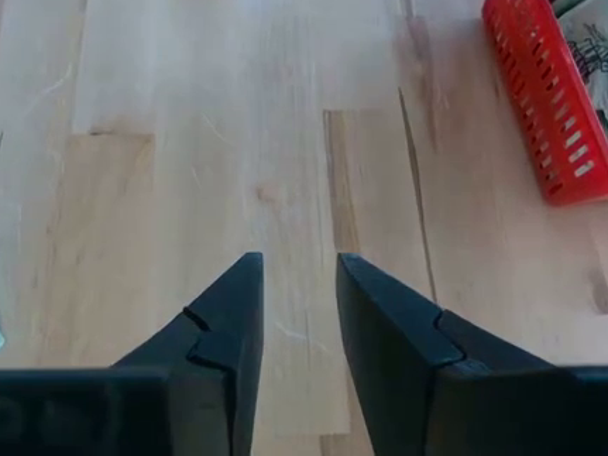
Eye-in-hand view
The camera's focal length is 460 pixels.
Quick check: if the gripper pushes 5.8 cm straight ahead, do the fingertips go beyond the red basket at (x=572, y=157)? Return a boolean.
false
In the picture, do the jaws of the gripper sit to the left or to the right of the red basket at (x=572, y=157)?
left
